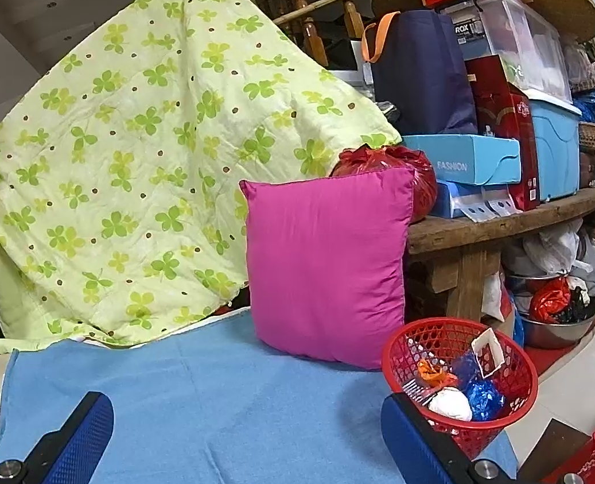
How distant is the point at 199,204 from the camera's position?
3.764 ft

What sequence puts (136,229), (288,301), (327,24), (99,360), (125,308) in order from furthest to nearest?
(327,24), (136,229), (125,308), (99,360), (288,301)

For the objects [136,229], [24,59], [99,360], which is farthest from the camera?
[24,59]

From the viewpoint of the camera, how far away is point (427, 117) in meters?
0.79

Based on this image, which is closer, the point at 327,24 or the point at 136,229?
the point at 136,229

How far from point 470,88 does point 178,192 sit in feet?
3.23

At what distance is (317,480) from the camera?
0.40 metres

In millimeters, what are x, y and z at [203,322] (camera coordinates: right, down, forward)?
(-284, 245, 1023)

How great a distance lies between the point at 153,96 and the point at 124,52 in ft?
0.76

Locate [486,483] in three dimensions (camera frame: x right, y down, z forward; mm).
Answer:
(50, 55, 62)

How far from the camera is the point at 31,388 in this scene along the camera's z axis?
624 mm

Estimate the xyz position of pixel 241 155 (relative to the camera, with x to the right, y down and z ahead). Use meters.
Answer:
(-0.149, -0.246, 0.959)

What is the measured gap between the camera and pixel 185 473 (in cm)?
42.3

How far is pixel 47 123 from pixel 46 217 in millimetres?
357

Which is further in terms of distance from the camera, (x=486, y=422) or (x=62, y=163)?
(x=62, y=163)

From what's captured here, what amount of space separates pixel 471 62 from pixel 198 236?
1026 mm

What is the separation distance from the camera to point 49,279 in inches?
35.60

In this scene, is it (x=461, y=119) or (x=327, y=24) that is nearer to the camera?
(x=461, y=119)

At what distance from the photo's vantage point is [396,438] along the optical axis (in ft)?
0.32

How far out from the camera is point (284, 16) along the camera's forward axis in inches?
51.19

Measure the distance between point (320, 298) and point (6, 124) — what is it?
1267 mm

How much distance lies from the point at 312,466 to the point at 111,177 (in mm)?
1088

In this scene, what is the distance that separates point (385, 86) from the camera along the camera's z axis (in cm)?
86.9
